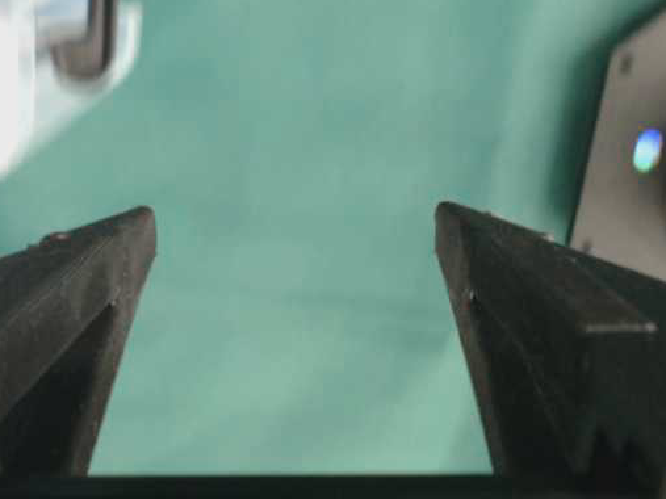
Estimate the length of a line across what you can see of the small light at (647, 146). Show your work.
Physical span ≈ 1.8 cm
Edge pixels: (643, 172), (651, 129)
Span in the image = √((651 - 643)² + (172 - 129)²) = 44 px
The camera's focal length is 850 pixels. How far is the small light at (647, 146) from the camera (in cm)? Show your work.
Distance = focal length × physical span / span in the image = 850 × 1.8 / 44 = 34.8 cm
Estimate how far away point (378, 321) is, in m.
0.405
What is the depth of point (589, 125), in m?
0.374
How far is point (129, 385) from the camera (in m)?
0.419
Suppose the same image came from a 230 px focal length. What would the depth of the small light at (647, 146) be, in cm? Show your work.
Distance = focal length × physical span / span in the image = 230 × 1.8 / 44 = 9.4 cm
